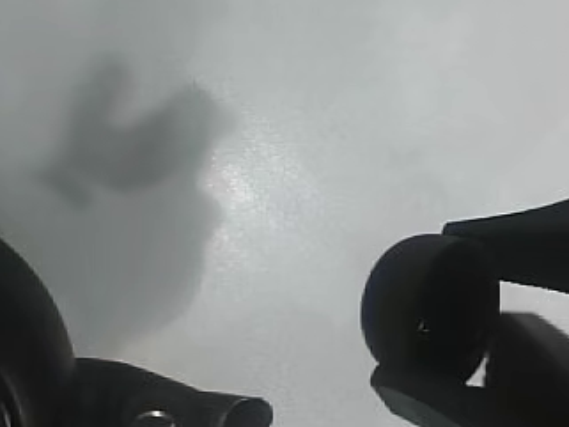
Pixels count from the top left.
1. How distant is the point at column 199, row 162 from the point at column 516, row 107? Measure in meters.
0.167 m
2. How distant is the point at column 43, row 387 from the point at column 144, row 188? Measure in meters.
0.108 m
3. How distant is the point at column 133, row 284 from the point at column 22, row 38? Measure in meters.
0.101 m
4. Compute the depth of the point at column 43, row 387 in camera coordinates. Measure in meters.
0.246 m
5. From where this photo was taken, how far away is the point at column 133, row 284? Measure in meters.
0.336 m
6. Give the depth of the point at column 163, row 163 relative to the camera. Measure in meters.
0.341 m
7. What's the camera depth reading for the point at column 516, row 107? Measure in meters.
0.425 m
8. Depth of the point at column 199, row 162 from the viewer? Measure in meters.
0.349 m
